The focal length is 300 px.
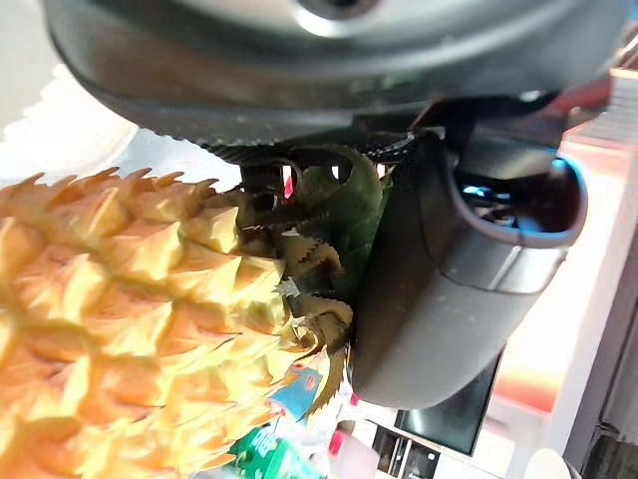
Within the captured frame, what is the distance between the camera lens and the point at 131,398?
2.74 inches

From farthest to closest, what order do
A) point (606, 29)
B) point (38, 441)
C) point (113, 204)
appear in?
point (113, 204), point (38, 441), point (606, 29)

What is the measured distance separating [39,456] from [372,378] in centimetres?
7.7

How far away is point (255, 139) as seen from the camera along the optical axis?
61 millimetres

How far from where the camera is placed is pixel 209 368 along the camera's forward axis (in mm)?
79

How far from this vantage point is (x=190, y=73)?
0.148 ft

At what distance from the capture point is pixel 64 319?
6.7 cm

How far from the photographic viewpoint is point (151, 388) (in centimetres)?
7.1

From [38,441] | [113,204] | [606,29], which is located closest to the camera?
[606,29]

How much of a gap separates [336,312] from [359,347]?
13 millimetres

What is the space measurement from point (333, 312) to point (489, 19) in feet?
0.23

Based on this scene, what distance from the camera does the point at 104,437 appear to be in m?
0.07

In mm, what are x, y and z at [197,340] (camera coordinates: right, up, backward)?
(-32, -21, -72)

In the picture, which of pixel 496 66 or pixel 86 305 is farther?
pixel 86 305

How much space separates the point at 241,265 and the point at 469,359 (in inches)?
2.43

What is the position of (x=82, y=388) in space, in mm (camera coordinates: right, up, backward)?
(-55, -30, -66)

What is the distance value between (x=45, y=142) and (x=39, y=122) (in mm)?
13

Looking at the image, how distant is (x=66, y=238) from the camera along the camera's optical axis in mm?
77

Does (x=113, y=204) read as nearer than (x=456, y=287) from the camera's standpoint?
No

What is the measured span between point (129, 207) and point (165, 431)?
0.201 feet

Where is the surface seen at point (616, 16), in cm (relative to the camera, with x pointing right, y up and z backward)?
(3.8, 3.2, -3.8)

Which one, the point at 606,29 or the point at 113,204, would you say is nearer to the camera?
the point at 606,29

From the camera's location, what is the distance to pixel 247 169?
0.297 ft
